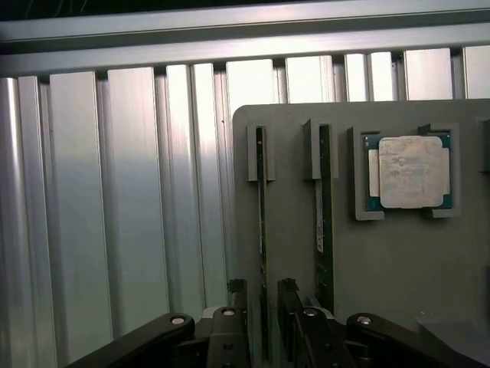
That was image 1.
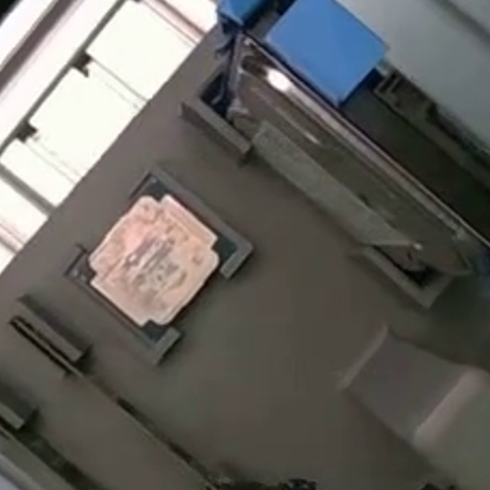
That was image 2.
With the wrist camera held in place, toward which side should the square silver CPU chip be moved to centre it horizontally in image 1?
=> left
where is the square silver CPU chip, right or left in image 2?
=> left
